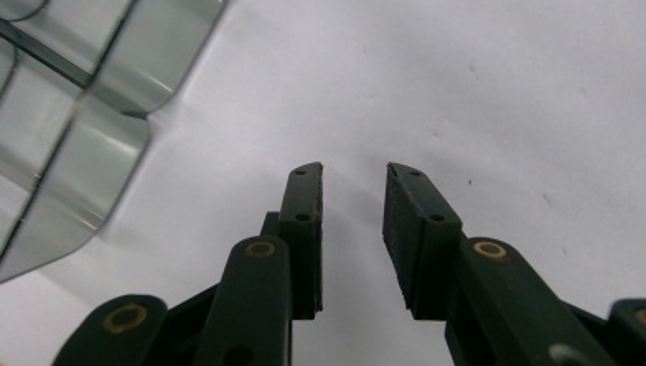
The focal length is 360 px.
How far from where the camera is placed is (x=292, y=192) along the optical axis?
8.4cm

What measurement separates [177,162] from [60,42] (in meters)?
0.06

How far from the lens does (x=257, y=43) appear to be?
132mm

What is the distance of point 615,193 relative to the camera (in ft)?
0.42

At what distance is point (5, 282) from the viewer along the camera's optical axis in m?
0.15

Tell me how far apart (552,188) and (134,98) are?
0.502 feet

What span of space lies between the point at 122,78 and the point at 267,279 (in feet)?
0.36

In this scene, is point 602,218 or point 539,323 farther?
point 602,218

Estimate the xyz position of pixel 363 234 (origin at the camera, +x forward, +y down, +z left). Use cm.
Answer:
(13.7, 2.0, -1.5)

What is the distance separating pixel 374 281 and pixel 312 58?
8.7cm

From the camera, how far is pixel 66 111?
13.9 cm

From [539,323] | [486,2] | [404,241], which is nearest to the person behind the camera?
[539,323]

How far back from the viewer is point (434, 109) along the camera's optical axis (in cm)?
13.0

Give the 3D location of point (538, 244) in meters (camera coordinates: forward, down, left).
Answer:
(0.133, 0.023, -0.080)

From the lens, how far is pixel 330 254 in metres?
0.14

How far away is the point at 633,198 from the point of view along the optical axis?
0.13m

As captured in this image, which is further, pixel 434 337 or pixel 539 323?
pixel 434 337

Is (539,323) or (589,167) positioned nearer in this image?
(539,323)

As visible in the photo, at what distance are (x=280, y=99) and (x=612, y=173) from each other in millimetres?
124

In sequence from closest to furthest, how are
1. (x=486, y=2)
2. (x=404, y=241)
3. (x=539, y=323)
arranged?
(x=539, y=323) < (x=404, y=241) < (x=486, y=2)

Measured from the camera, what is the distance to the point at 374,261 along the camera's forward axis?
13.8 cm

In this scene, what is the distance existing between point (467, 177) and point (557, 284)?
54 millimetres

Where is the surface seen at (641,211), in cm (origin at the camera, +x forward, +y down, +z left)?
(12.9, 1.1, -11.6)
